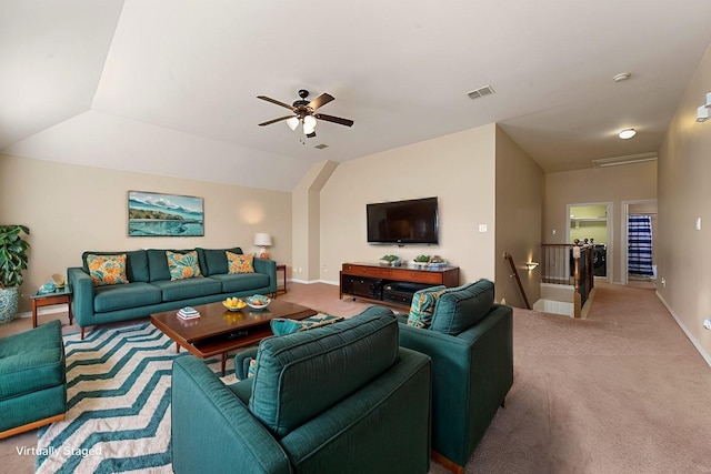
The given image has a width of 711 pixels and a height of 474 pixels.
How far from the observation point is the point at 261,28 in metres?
2.30

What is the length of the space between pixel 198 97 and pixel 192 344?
267 cm

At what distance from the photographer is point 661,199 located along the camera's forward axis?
16.7 feet

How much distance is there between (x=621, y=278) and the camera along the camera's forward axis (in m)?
6.94

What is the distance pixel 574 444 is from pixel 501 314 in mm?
765

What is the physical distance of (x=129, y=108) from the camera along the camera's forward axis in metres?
3.64

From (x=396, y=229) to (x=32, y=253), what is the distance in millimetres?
5256

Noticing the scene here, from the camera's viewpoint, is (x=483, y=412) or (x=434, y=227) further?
(x=434, y=227)

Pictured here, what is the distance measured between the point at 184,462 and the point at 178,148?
478 cm

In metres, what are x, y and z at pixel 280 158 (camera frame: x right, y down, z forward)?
(-1.48, -1.56, 5.95)

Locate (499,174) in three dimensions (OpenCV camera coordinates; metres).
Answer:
(2.14, -0.93, 4.49)

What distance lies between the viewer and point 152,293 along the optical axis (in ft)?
12.5

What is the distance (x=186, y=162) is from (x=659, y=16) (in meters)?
5.86

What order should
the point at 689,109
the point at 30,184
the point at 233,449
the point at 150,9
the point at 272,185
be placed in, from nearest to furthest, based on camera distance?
1. the point at 233,449
2. the point at 150,9
3. the point at 689,109
4. the point at 30,184
5. the point at 272,185

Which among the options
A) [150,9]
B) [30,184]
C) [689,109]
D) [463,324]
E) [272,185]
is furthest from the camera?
[272,185]

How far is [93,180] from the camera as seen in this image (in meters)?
4.52

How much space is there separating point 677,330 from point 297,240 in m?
6.29

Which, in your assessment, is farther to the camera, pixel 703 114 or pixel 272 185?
pixel 272 185

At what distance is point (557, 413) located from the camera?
1.95 m

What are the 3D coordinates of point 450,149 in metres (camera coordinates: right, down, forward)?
(1.51, -1.39, 4.79)

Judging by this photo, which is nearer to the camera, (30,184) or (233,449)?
(233,449)

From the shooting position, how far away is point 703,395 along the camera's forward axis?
213 centimetres

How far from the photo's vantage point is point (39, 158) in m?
4.09
